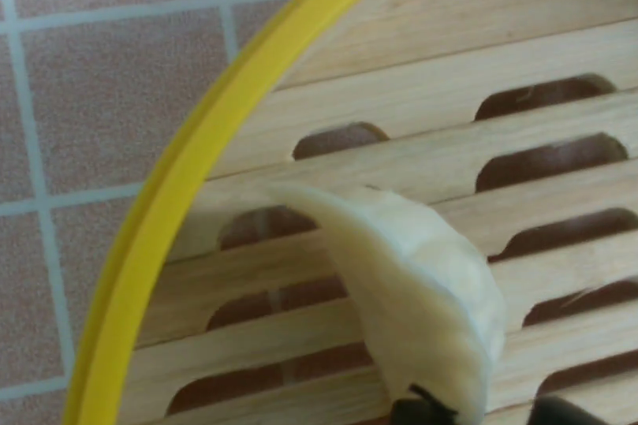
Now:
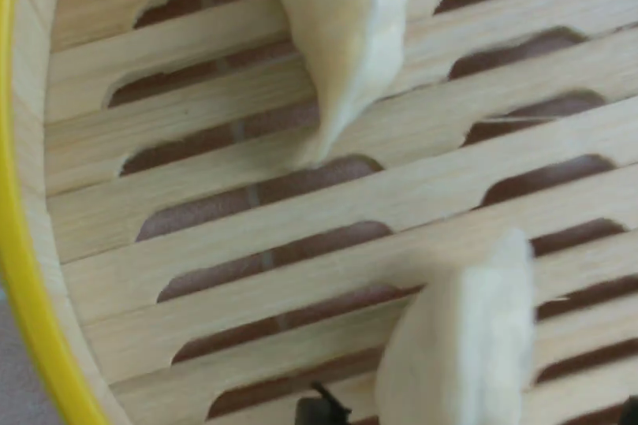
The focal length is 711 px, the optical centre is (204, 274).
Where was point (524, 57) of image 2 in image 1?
[620, 379]
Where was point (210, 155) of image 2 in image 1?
out of view
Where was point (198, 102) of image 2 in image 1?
[274, 420]
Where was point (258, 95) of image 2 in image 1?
[340, 414]
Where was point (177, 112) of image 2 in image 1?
out of view
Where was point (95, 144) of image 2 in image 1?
out of view
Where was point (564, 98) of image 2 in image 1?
out of view
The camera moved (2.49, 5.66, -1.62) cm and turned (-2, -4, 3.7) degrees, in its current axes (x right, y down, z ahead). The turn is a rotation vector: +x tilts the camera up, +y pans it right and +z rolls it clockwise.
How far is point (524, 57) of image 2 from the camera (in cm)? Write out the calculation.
Same point in image 1: (620, 379)
Lens distortion: small
With the camera's turn undone = (620, 379) rotated by (2, 4, -3.7) degrees = (693, 328)
Shift in y = 328 - 57 = 271 px
Pixels from centre = 328 - 274 = 54 px
Depth = (focal length · move down - pixels from centre · move ahead) / shift = (711 · 5.66 - 54 · (-1.62)) / 271 = (4024.26 - (-87.48)) / 271 = 4111.74 / 271 = 15.2 cm
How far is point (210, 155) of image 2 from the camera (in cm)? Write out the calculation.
Same point in image 1: out of view, so can't triangulate
Depth ≈ 14.7 cm
